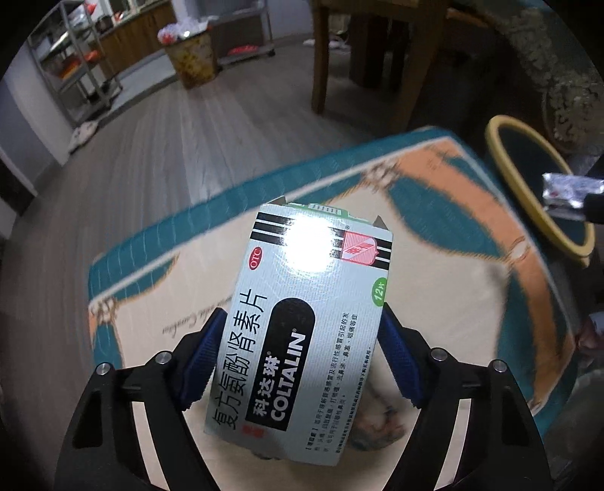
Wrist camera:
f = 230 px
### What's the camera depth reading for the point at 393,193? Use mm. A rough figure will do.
About 209 millimetres.

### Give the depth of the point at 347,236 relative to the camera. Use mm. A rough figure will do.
About 110 millimetres.

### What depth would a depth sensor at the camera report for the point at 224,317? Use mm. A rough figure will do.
About 102 millimetres.

